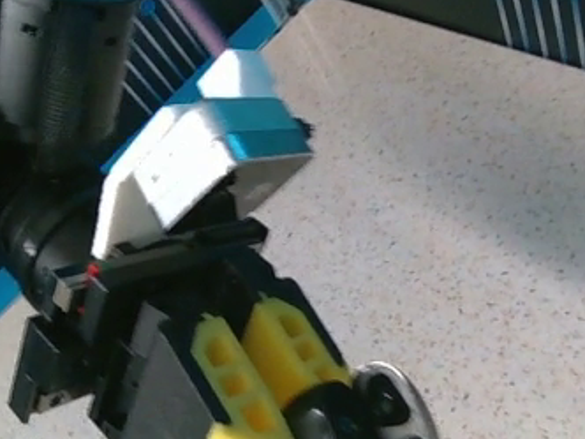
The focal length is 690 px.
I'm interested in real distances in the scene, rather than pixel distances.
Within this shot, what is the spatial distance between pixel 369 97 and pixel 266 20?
0.787 feet

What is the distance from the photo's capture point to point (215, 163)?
19.5cm

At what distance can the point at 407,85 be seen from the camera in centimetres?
62.6

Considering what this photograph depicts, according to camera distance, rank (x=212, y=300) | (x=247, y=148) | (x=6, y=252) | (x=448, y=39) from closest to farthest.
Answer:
(x=247, y=148) → (x=212, y=300) → (x=6, y=252) → (x=448, y=39)

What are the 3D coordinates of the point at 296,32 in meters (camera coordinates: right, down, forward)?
(0.005, -0.203, 0.751)

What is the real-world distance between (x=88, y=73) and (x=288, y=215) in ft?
1.168

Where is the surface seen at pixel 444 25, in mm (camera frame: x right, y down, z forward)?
(144, -183, 649)

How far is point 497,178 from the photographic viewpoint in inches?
20.56

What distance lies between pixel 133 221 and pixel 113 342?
0.041 m

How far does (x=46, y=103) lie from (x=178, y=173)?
0.080m

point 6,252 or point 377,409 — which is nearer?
point 377,409

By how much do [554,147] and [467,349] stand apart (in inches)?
6.85

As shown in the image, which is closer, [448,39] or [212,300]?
[212,300]

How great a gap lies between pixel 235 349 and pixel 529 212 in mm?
336

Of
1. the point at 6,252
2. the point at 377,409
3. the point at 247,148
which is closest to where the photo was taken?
the point at 247,148

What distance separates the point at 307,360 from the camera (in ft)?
0.787

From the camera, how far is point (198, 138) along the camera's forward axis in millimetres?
197

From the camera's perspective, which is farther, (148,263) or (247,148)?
(148,263)

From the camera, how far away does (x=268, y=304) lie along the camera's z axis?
0.245 meters

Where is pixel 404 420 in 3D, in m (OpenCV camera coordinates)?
(0.035, 0.063, 0.216)

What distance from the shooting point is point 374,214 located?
1.827ft

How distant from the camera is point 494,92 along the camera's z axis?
575 mm

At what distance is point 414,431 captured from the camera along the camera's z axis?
0.705 ft
